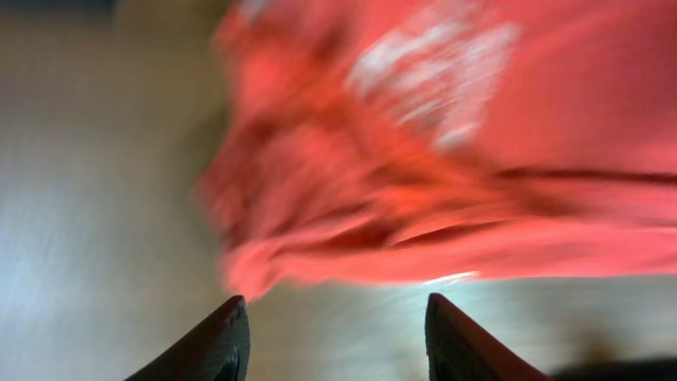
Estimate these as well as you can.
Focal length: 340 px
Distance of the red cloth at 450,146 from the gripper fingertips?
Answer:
The red cloth at 450,146 is 7.0 inches away.
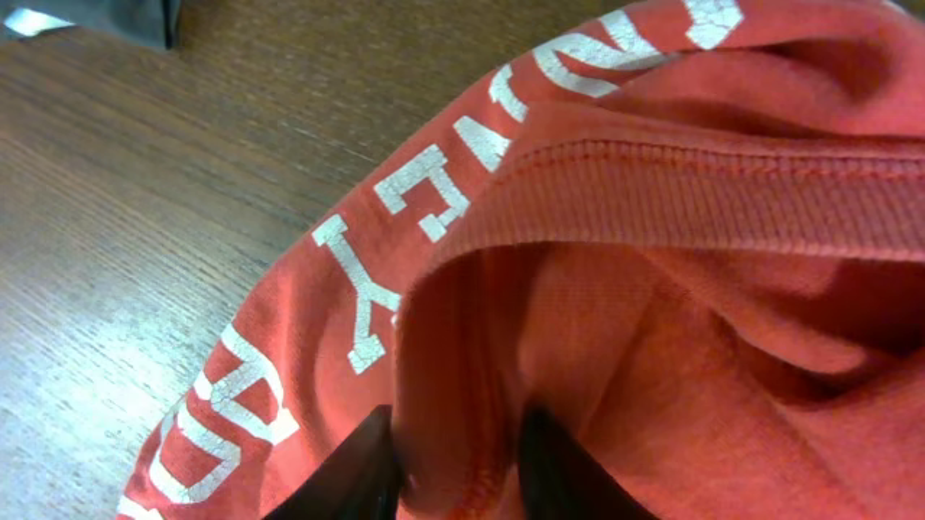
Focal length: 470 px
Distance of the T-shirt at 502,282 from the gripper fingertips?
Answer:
The T-shirt at 502,282 is 1.3 inches away.
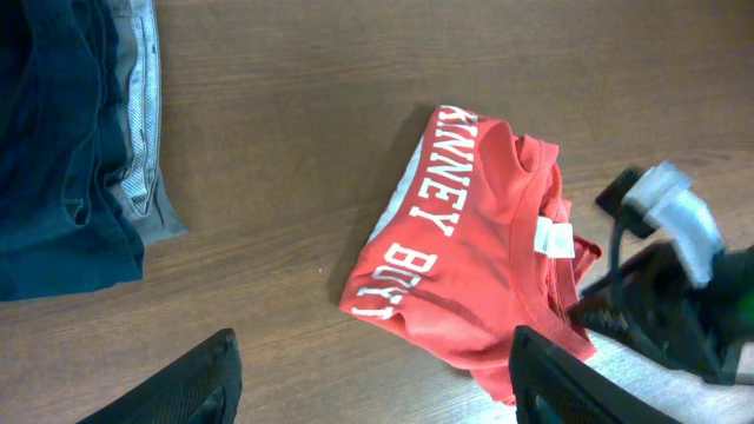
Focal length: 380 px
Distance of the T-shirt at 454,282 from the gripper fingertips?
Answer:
The T-shirt at 454,282 is 10.0 inches away.
